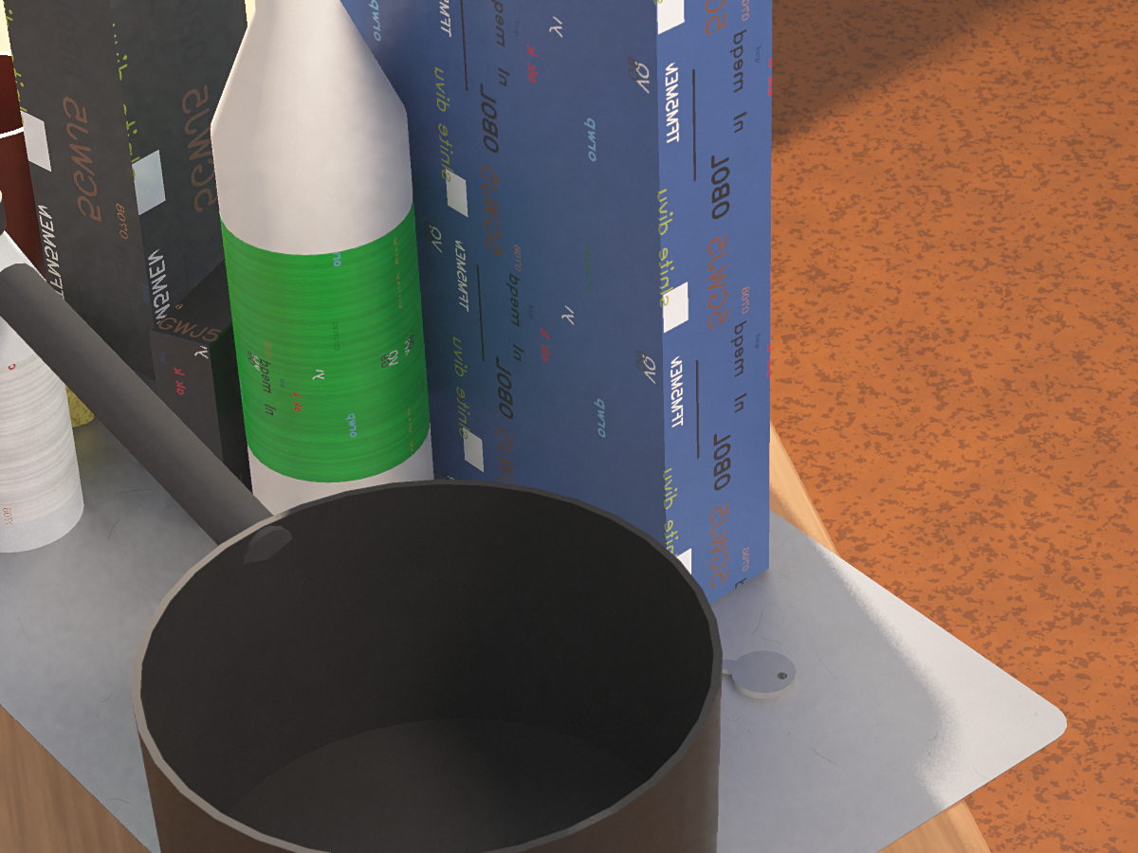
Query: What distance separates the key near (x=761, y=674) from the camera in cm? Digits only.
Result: 121.7
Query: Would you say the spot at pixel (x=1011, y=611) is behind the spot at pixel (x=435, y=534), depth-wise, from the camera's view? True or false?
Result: true
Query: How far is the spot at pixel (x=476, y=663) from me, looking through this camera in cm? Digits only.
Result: 118.5
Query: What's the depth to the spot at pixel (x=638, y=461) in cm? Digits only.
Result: 120.9
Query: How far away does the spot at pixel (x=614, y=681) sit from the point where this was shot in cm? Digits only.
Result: 116.1
